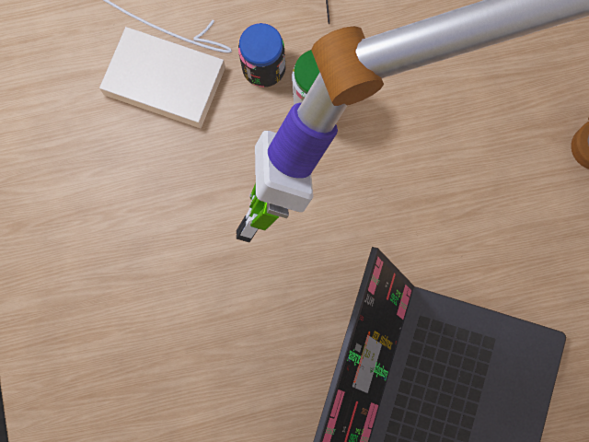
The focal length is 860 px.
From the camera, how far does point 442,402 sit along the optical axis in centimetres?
120.0

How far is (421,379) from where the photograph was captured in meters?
1.207

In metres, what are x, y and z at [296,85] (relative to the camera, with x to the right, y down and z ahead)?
(0.003, -0.186, 1.187)

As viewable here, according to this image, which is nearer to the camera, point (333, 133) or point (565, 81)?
point (333, 133)

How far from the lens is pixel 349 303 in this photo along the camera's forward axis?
1244mm

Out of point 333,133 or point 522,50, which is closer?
point 333,133

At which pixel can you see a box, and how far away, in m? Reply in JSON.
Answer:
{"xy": [163, 77], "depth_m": 1.286}

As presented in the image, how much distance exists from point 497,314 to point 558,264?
0.391 ft

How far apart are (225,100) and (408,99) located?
0.903 ft

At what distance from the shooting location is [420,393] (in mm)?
1203

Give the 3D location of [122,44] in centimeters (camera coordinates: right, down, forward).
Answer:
(-25.8, -26.5, 129.8)

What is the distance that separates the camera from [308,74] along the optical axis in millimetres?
1172

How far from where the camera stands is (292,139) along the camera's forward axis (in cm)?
87.8

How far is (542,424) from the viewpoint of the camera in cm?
119.3

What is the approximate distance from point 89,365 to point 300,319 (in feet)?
1.008

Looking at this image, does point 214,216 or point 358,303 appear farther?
point 214,216

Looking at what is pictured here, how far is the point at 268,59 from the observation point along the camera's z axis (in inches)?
48.10

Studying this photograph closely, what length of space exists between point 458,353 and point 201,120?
503 millimetres
